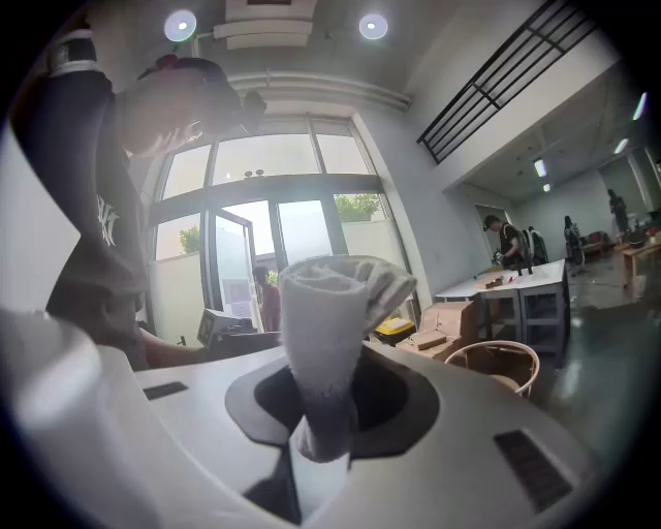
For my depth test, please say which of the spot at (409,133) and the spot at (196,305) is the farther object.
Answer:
The spot at (409,133), it's more distant.
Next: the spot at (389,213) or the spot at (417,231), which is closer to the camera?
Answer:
Going with the spot at (417,231).
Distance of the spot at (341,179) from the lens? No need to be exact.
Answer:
It's roughly 8 feet from the lens.
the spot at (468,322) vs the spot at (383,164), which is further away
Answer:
The more distant is the spot at (383,164).
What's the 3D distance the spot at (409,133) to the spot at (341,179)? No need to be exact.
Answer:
Somewhere around 7 feet.
